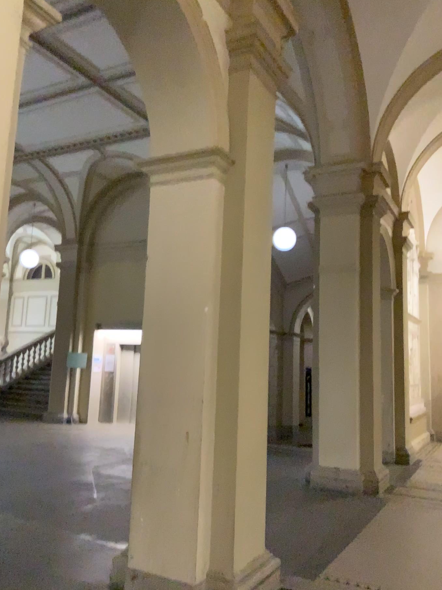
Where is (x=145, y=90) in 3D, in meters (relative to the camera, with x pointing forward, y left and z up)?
(4.05, 0.59, 1.59)

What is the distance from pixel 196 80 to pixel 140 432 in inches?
103

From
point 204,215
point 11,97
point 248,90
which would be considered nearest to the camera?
point 11,97

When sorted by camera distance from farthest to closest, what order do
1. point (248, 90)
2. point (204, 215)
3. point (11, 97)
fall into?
point (248, 90)
point (204, 215)
point (11, 97)

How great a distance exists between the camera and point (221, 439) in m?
3.68

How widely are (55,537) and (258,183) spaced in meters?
3.48

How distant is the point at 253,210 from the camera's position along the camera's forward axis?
13.6ft

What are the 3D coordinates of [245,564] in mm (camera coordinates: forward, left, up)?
(3761, -178, -1918)

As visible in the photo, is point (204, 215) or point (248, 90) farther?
point (248, 90)

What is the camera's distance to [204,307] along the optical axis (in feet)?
12.3

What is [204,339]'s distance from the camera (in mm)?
3718

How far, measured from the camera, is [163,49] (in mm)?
3780

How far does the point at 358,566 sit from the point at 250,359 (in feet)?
6.41

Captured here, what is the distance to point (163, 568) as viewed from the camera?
11.7ft

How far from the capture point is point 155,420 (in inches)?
150

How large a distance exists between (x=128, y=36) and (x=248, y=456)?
3234 mm

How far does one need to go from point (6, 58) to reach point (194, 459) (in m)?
2.67

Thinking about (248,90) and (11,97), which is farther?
(248,90)

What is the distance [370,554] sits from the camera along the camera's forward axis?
4.52 m

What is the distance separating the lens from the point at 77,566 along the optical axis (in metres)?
4.14

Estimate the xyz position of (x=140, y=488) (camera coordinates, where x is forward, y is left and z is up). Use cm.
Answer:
(377, 57, -138)

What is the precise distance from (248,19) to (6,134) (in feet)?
9.24
